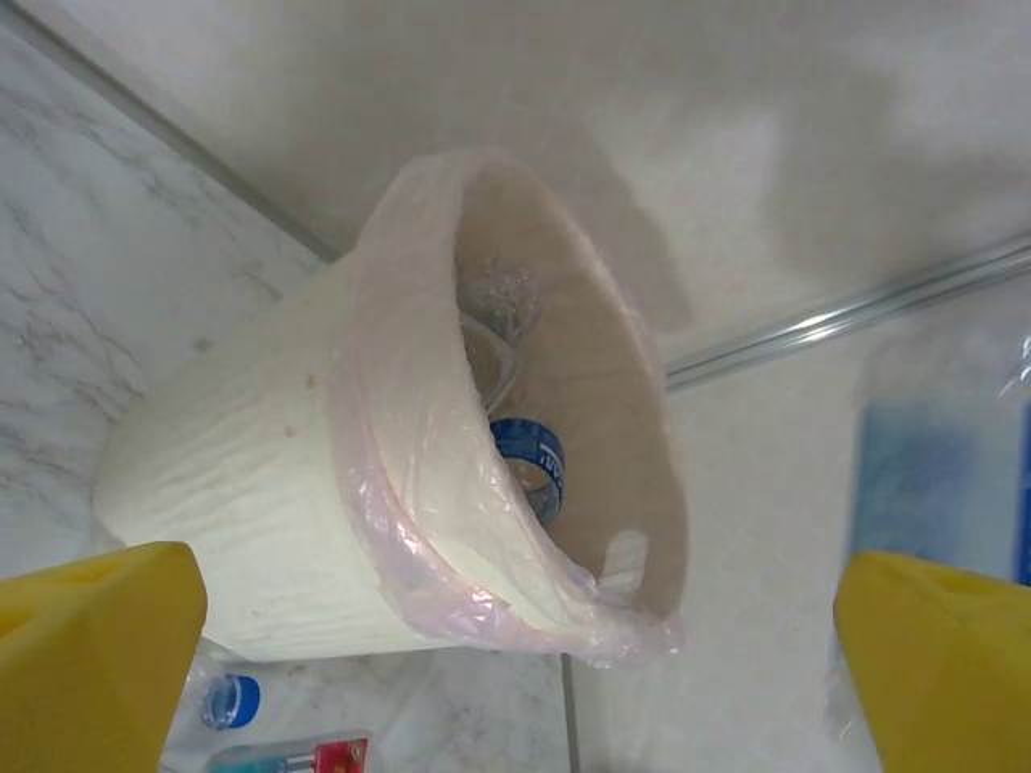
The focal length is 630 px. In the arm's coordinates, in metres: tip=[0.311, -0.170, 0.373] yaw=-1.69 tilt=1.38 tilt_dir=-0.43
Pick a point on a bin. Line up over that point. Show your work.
Bin: at (242, 467)
Spot straight below the gripper: left of the picture
Error right in the picture: about 0.068 m
Error up in the picture: about 0.122 m
Picture right, in the arm's axes = (cos(yaw), sin(yaw)) = (cos(-1.69), sin(-1.69)) = (-0.119, -0.993)
Picture up, in the arm's axes = (-sin(yaw), cos(yaw)) = (0.993, -0.119)
Move = error right * picture right + error up * picture up = 0.068 * (-0.119, -0.993) + 0.122 * (0.993, -0.119) = (0.113, -0.082) m
Target = tip + move = (0.311, -0.170) + (0.113, -0.082) = (0.424, -0.252) m
Distance to move = sqrt(0.113^2 + (-0.082)^2) = 0.140 m
Already lined up (within 0.02 m)? 0.140 >= 0.02, so no
